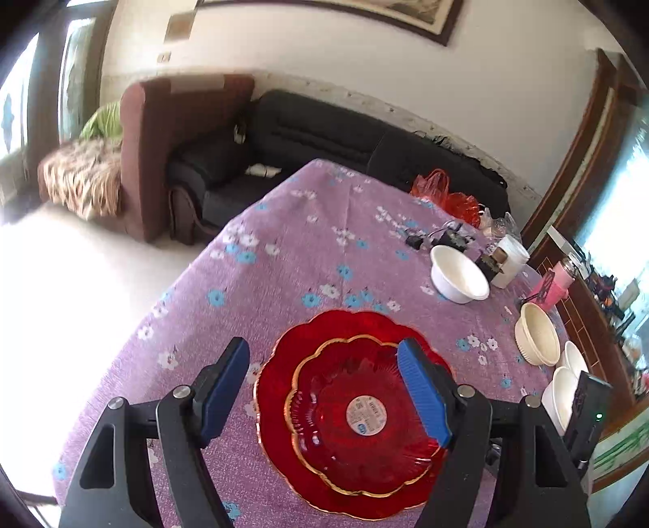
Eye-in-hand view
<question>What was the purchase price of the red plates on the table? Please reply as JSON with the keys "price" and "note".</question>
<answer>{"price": null, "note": "The purchase price cannot be determined from the photo."}</answer>
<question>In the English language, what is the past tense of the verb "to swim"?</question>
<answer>The past tense of "to swim" is "swam".</answer>
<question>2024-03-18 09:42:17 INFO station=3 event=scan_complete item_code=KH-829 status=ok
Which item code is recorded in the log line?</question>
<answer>KH-829</answer>
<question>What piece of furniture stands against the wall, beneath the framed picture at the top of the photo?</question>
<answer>It is a dark sofa.</answer>
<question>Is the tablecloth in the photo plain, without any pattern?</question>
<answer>No, the tablecloth has a floral pattern.</answer>
<question>Estimate depth: the red bag located at (443, 195). Measure in cm.</question>
<answer>107 centimeters.</answer>
<question>Distance of point (327, 234) from the lens? Measure in cm.</question>
<answer>42 centimeters.</answer>
<question>How far back from the lens is the table located at (227, 284)? Measure in cm.</question>
<answer>27 centimeters.</answer>
